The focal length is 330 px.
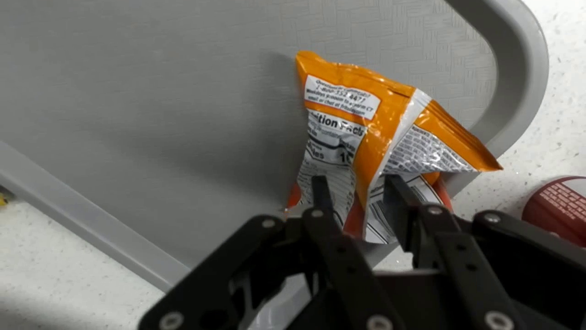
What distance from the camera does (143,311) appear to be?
0.302 m

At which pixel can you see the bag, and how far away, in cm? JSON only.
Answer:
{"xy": [380, 146], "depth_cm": 16.4}

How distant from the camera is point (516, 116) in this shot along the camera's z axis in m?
0.197

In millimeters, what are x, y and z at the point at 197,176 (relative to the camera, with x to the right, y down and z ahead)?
(-73, 11, 247)

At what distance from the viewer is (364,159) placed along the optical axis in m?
0.169

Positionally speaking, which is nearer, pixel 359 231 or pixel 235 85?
pixel 359 231

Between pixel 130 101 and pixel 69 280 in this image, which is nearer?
pixel 130 101

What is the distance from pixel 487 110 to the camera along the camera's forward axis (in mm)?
210

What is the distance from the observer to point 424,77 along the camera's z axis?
0.681ft

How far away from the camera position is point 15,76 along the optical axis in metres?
0.234

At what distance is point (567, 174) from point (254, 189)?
213 mm

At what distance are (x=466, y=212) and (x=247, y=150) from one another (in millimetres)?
162

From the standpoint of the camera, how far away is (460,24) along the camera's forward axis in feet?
0.642

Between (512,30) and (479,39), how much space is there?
0.70 inches

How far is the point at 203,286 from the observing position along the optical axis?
0.089m

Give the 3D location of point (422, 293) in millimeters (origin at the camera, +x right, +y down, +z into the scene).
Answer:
(33, 34, 86)

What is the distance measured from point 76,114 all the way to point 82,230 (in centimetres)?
8.8

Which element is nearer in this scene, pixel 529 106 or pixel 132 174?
pixel 529 106
